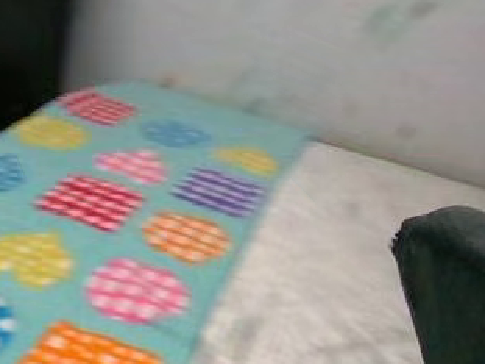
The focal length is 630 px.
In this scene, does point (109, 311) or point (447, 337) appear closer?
point (447, 337)

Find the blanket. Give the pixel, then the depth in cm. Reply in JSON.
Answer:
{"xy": [96, 297], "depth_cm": 71.7}

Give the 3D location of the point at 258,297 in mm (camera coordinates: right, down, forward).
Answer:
(17, 143, 800)

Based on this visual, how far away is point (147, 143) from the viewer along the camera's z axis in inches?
44.37

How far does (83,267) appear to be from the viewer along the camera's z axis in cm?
76.1

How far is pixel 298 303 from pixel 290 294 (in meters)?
0.019

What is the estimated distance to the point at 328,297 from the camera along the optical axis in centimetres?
83.9

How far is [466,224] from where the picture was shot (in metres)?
0.094

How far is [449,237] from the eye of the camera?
94 millimetres

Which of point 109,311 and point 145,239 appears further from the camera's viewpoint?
point 145,239

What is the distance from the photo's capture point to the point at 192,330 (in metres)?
0.709

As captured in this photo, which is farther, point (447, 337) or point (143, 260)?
point (143, 260)

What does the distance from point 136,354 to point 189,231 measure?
0.271 m

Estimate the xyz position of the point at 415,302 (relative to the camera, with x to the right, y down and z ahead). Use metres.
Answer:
(0.027, 0.019, 0.106)

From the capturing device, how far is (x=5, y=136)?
1.017m

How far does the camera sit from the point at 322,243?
3.173 ft

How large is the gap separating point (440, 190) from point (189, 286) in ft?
2.175

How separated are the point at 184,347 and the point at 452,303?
61.4cm
